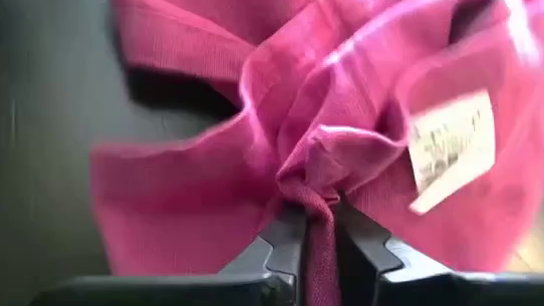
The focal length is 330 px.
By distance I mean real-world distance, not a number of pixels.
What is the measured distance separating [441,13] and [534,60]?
3.5cm

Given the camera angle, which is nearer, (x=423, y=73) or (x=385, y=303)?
(x=385, y=303)

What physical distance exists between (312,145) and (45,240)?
6.9 centimetres

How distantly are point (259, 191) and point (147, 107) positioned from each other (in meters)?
0.042

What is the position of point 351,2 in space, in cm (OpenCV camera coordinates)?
(2.7, -5.1, 10.8)

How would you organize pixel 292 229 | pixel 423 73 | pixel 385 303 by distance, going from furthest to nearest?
pixel 423 73 > pixel 292 229 > pixel 385 303

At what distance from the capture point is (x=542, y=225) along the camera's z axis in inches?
5.72

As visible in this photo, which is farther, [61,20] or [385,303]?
[61,20]

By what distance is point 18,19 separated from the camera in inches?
3.57

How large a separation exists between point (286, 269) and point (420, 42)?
3.26 inches

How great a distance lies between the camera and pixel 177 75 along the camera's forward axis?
0.344 feet

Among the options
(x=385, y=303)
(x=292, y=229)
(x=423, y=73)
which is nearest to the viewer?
(x=385, y=303)

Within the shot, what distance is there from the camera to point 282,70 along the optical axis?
0.350 ft

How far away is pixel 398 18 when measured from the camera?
0.099 metres

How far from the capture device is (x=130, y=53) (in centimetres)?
10.0

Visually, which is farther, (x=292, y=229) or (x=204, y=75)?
(x=204, y=75)

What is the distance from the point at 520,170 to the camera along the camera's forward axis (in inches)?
4.20

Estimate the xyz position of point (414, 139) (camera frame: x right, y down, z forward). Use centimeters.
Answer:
(4.4, -0.4, 9.9)

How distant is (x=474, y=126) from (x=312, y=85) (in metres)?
0.054

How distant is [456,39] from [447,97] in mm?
21

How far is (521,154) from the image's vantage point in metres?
0.106

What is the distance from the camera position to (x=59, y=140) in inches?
3.36

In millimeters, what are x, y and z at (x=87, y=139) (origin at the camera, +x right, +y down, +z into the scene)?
(-49, -3, 88)
